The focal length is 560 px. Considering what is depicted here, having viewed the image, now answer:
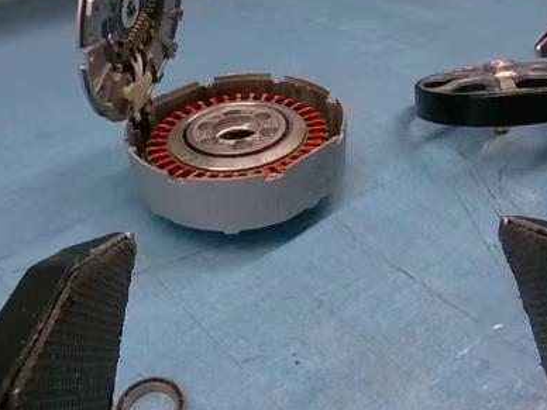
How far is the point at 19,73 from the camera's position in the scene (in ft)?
1.228

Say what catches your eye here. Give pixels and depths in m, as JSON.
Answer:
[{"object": "housing", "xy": [236, 154], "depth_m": 0.225}]

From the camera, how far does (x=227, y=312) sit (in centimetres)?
19.7

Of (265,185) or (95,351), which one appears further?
(265,185)

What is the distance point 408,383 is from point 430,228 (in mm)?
75

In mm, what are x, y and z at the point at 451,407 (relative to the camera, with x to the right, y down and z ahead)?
(51, 59, 164)

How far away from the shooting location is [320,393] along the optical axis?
0.170 meters

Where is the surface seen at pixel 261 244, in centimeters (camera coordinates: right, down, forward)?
(-0.5, 1.6, 22.5)

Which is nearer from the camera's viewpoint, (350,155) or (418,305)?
(418,305)

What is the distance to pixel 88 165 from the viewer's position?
0.276 metres

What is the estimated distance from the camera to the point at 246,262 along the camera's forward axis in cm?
21.6

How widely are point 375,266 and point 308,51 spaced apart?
0.213m

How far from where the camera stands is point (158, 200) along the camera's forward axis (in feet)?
0.731

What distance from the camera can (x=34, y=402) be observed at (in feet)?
0.219

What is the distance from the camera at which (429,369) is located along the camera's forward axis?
17.5cm

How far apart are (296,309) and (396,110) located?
0.155 metres

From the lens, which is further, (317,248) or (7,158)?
(7,158)

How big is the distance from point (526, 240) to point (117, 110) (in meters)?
0.176
